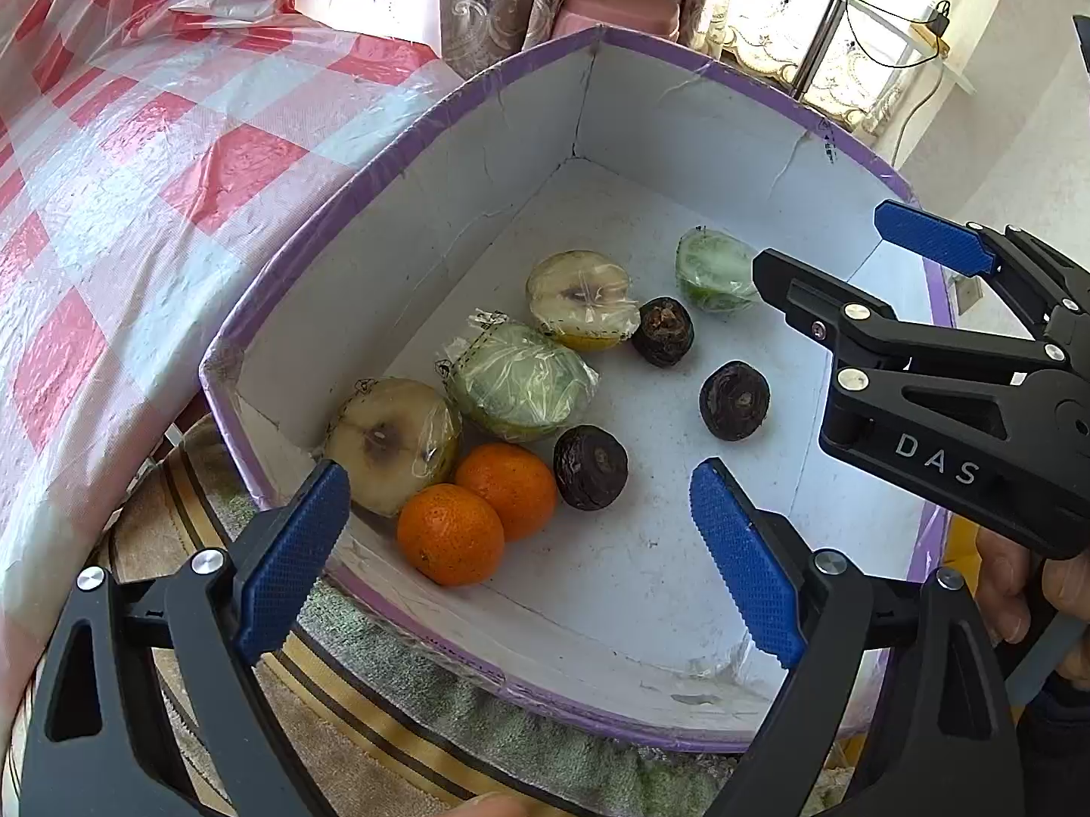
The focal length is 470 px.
The dark wrinkled fruit located at [663, 337] is the goal: which vertical direction on screen gets the orange located at [508, 476] there?
=> up
Assuming the dark round fruit located at [588, 460] stays put, should the dark wrinkled fruit located at [663, 337] be carried down or up in the picture to reach it?
=> down
Is the dark wrinkled fruit located at [663, 337] more than 0.05 metres in width?
=> no
